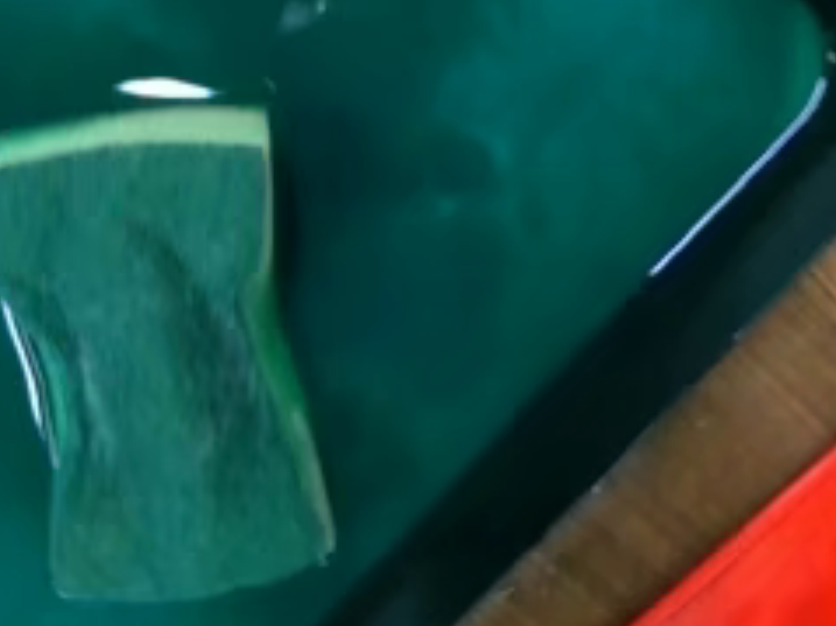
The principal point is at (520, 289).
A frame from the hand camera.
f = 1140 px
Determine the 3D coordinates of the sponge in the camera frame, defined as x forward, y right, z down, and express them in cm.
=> (20.7, -7.2, -1.6)
